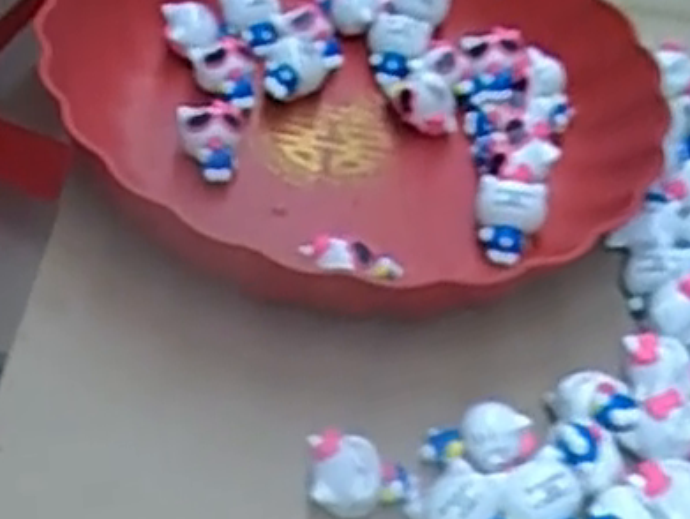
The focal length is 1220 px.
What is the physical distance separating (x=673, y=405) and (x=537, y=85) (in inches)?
6.41

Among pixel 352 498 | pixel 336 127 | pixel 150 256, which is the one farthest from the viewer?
pixel 336 127

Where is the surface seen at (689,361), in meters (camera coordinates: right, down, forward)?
(0.118, 0.035, 0.441)

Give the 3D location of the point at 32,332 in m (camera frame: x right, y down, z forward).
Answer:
(-0.107, 0.025, 0.412)

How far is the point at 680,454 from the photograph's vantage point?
416mm

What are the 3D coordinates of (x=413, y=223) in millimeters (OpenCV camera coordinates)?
(27, -14, 489)

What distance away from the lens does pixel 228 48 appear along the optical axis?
51.3cm

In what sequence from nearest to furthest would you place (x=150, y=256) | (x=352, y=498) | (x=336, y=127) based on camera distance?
(x=352, y=498) → (x=150, y=256) → (x=336, y=127)

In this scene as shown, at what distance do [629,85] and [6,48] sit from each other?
3.197 feet

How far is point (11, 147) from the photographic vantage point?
1.41m

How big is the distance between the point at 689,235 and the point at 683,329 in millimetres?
59

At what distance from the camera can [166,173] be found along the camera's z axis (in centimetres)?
48.9

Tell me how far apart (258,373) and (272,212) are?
0.263ft

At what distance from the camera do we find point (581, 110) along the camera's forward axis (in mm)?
535

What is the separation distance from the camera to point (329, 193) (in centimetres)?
49.2

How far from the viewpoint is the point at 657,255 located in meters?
0.47

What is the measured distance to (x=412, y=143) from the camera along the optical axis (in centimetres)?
52.1

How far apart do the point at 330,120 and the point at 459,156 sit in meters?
0.06

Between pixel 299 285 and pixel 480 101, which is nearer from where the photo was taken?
pixel 299 285

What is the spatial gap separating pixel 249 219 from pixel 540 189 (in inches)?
4.49

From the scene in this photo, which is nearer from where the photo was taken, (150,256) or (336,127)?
(150,256)

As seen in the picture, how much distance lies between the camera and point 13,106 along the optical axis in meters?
1.38

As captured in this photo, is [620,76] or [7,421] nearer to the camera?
[7,421]
